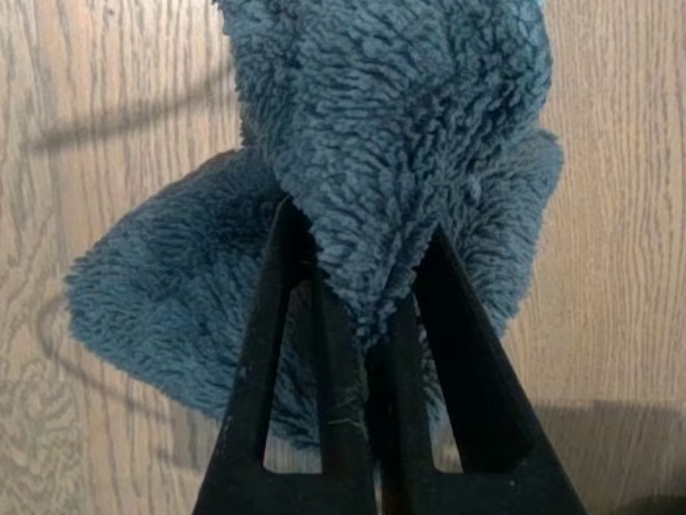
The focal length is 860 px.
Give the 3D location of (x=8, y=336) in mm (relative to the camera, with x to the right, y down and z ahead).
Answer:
(-208, 49, 519)

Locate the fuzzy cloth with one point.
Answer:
(371,59)

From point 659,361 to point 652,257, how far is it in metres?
0.072

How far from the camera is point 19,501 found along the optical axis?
0.571 metres

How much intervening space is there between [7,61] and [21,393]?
212 millimetres

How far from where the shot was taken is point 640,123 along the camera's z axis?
0.482 meters

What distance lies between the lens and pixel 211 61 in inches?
17.94

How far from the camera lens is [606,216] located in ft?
1.655

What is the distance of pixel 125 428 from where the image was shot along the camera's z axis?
551mm

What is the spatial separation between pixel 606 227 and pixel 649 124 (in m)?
0.063

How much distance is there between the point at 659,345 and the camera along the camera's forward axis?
0.541m

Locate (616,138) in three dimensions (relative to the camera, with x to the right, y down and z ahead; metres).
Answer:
(0.150, -0.065, 0.485)

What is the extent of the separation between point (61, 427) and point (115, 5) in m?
0.273

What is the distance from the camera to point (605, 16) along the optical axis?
457mm

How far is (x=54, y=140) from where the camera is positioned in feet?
1.541
